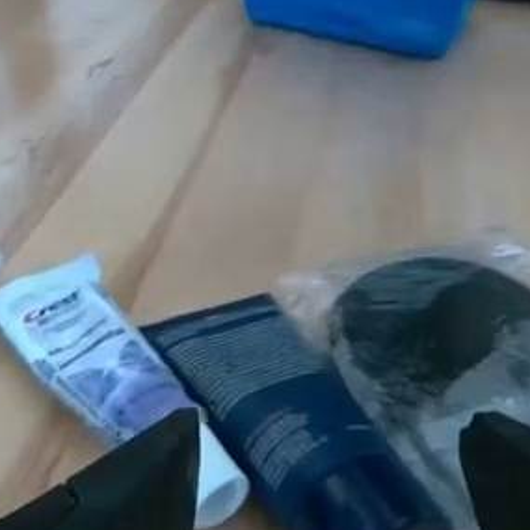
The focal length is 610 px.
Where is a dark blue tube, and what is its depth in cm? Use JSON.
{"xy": [296, 447], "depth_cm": 12.8}
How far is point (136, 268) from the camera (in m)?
0.203
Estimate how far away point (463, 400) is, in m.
0.164
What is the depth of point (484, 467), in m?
0.098
